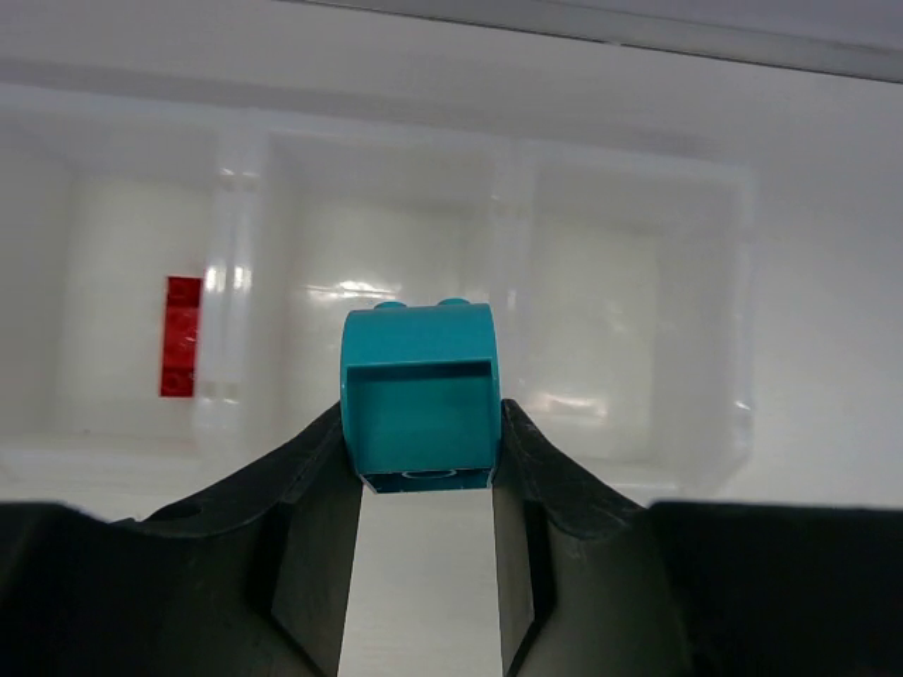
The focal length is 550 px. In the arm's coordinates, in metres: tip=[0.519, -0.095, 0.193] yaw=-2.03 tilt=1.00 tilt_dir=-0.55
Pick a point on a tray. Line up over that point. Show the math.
Tray: at (621, 296)
Where the gripper would land: (425, 409)
Gap right in the picture ~ 0.133 m
Gap up in the picture ~ 0.066 m
Picture right, in the arm's axes = (cos(yaw), sin(yaw)) = (cos(-2.03), sin(-2.03)) = (-0.443, -0.896)
Picture up, in the arm's axes = (-sin(yaw), cos(yaw)) = (0.896, -0.443)
Move = gap right * picture right + gap up * picture up = 0.133 * (-0.443, -0.896) + 0.066 * (0.896, -0.443) = (0.000, -0.148) m
Goal = tip + move = (0.519, -0.095) + (0.000, -0.148) = (0.519, -0.243) m
Length of the move = sqrt(0.000**2 + (-0.148)**2) = 0.148 m
Lined up already (within 0.02 m)? 0.148 >= 0.02, so no
